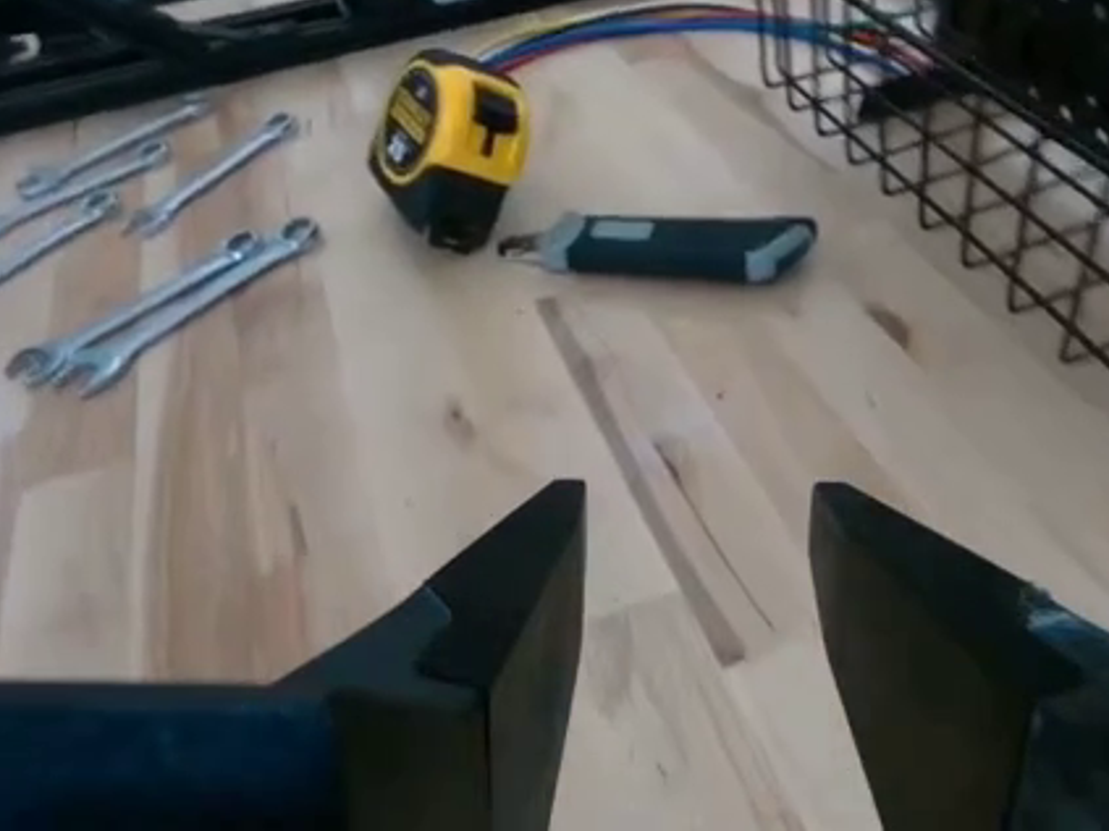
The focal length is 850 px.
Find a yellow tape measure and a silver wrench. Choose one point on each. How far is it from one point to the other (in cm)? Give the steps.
Yellow tape measure: at (447, 153), depth: about 38.9 cm
Silver wrench: at (103, 363), depth: about 38.3 cm
Gap across the image: about 18.3 cm
Depth gap = 38.9 - 38.3 = 0.6 cm
Distance = sqrt(gap across the image^2 + depth gap^2) = sqrt(18.3^2 + 0.6^2) = 18.3 cm
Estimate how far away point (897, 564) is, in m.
0.080
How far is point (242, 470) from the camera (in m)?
0.334
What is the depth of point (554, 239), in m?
0.409
